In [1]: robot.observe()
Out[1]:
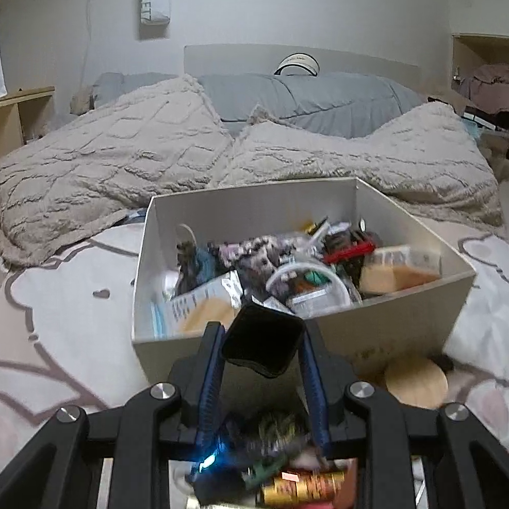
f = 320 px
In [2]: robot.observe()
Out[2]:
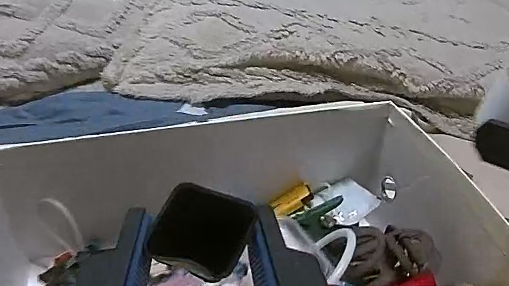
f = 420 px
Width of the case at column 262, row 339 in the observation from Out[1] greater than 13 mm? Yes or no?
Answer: yes
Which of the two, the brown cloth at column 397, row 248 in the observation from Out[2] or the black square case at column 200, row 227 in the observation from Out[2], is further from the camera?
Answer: It's the brown cloth.
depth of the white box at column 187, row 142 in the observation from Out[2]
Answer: Looks like 282 mm.
